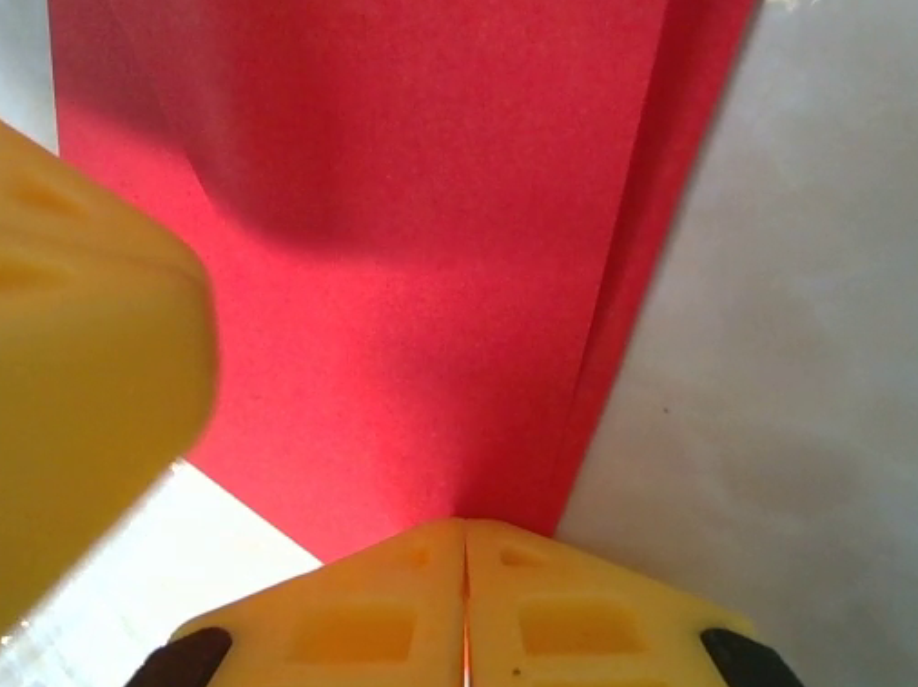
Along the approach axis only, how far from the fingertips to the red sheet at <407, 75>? 8 millimeters forward.
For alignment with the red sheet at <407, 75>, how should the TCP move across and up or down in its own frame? 7 millimeters left / 60 millimeters up.
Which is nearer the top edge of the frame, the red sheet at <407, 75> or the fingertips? The red sheet at <407, 75>.
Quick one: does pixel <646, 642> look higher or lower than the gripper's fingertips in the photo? Lower.
